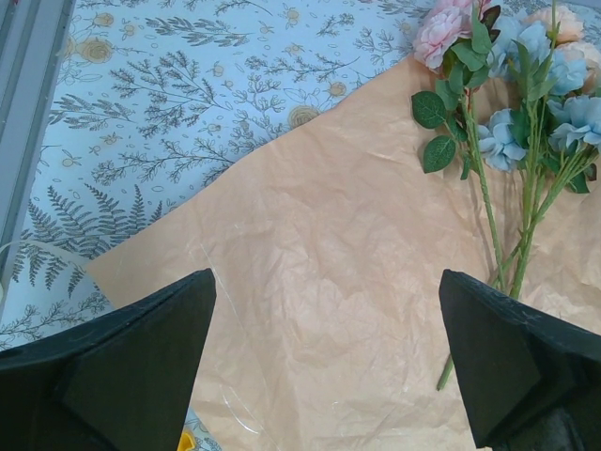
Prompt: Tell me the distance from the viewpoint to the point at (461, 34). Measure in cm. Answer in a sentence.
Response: The depth is 41.2 centimeters.

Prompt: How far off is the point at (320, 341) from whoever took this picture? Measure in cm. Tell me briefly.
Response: Roughly 35.9 centimeters.

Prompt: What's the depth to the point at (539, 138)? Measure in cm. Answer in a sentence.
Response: I'd say 42.0 centimeters.

